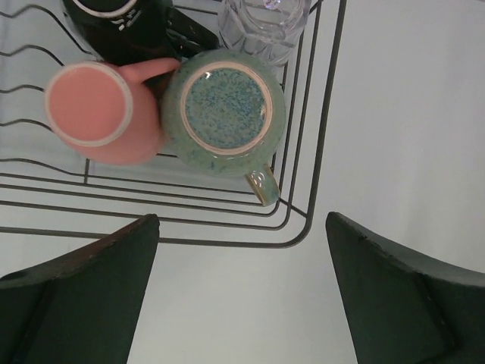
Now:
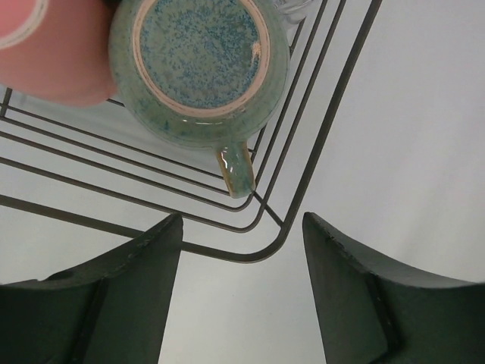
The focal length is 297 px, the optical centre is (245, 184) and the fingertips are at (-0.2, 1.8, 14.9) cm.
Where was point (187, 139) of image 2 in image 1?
[227, 171]
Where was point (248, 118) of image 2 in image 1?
[266, 147]
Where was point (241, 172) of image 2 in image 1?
[268, 185]
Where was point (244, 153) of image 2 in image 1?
[267, 171]
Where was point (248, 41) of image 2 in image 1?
[255, 96]
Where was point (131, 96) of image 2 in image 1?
[185, 151]
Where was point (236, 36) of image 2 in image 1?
[246, 95]
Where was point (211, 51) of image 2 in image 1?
[232, 109]
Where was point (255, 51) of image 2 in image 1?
[261, 101]
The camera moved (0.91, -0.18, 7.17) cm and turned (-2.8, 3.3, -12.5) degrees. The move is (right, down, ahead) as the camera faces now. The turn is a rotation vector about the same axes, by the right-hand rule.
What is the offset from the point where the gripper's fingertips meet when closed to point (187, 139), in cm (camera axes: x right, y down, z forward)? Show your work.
In image 1: (227, 171)
Lens distortion: small
Without the rotation = (227, 171) rotated by (2.8, -3.3, 12.5) degrees = (215, 151)
Shift in x = 215 - 187 = 28 px
Pixels from centre = 215 - 245 = -30 px
Depth = (focal length × move right - pixels from centre × move ahead) / shift = (297 × 0.91 - (-30) × 7.17) / 28 = (270.27 - (-215.1)) / 28 = 485.37 / 28 = 17.3 cm
Right of the camera = (x - centre x) × depth / focal length = (187 - 245) × 17.3 / 297 = -3.4 cm
Down from the camera = (y - centre y) × depth / focal length = (139 - 184) × 17.3 / 297 = -2.6 cm
From the fingertips = (right, down, depth) - fingertips = (-3.4, -2.6, 17.3) - (-0.2, 1.8, 14.9) = (-3.2, -4.4, 2.4) cm
Would closing now pinch that exact spot? no
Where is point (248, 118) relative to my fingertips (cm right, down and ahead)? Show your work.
In image 1: (266, 147)
Lens distortion: small
Without the rotation = (266, 147) rotated by (2.8, -3.3, 12.5) degrees = (258, 136)
Shift in y = 136 - 118 = 18 px
Pixels from centre = 136 - 184 = -48 px
Depth = (focal length × move down - pixels from centre × move ahead) / shift = (297 × (-0.18) - (-48) × 7.17) / 18 = (-53.46 - (-344.16)) / 18 = 290.7 / 18 = 16.1 cm
Right of the camera = (x - centre x) × depth / focal length = (248 - 245) × 16.1 / 297 = 0.2 cm
Down from the camera = (y - centre y) × depth / focal length = (118 - 184) × 16.1 / 297 = -3.6 cm
From the fingertips = (right, down, depth) - fingertips = (0.2, -3.6, 16.1) - (-0.2, 1.8, 14.9) = (0.4, -5.4, 1.2) cm
Would closing now pinch that exact spot? no
